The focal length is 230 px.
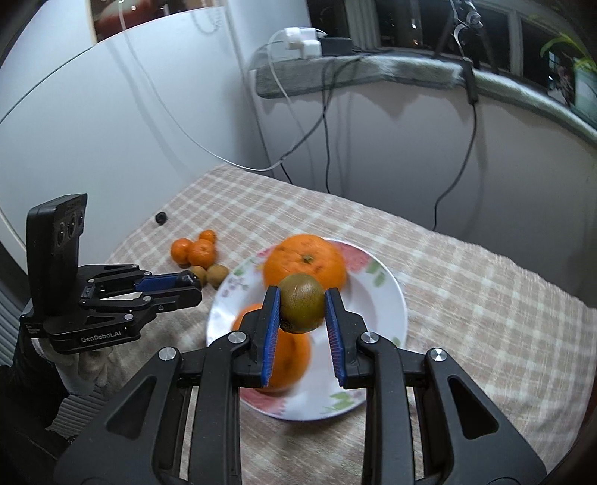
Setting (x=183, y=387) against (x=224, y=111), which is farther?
(x=224, y=111)

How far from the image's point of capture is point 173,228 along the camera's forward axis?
367 mm

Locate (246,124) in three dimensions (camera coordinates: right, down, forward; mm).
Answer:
(-139, -287, 536)

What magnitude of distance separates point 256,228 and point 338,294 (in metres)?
0.23

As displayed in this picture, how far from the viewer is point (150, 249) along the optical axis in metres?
0.34

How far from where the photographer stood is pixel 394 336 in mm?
161

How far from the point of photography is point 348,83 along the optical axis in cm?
33.5

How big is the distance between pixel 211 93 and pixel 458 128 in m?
0.50

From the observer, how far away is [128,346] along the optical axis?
21.1 centimetres

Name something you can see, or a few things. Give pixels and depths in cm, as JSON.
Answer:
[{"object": "green-brown fruit", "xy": [301, 307], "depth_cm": 11.7}]

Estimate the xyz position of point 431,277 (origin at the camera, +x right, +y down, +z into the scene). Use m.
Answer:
(0.144, 0.046, 0.220)

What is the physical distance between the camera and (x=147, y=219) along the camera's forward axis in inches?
16.17

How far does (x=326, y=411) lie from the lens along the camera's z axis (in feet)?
0.42

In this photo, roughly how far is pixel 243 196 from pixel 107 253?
1.049 ft

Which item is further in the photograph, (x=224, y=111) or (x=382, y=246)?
(x=224, y=111)

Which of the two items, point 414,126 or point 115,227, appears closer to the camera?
point 414,126

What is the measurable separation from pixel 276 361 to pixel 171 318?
178 millimetres

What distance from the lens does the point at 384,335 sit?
6.66 inches
